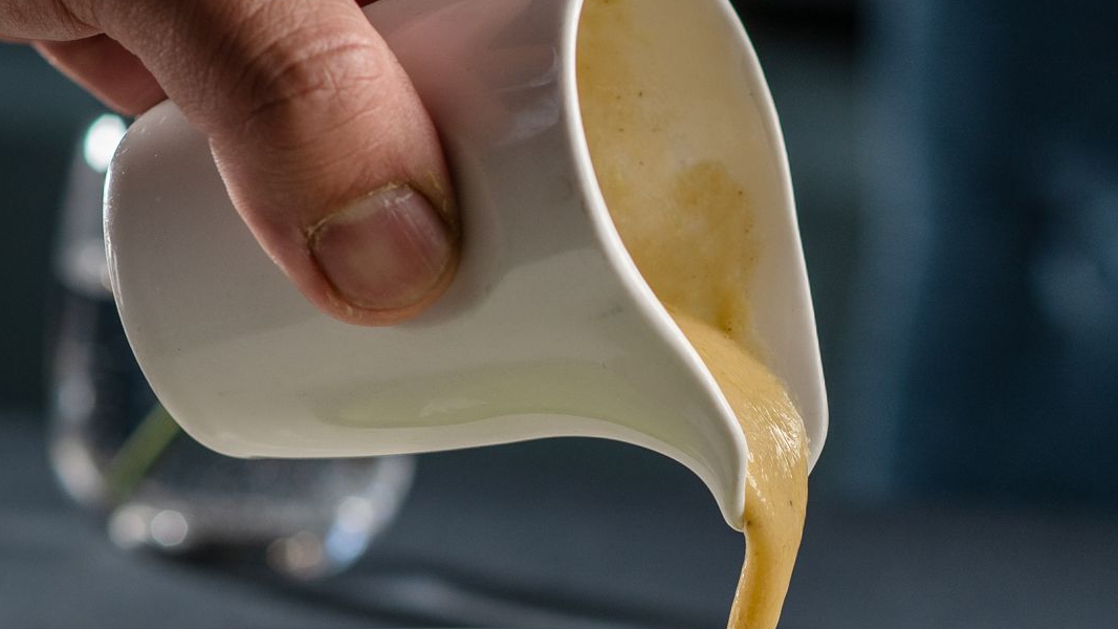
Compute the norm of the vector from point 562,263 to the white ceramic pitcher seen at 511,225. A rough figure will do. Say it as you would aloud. one centimetre
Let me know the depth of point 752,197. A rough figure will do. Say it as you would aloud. fifty-eight centimetres
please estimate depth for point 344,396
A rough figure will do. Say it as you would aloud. fifty-five centimetres
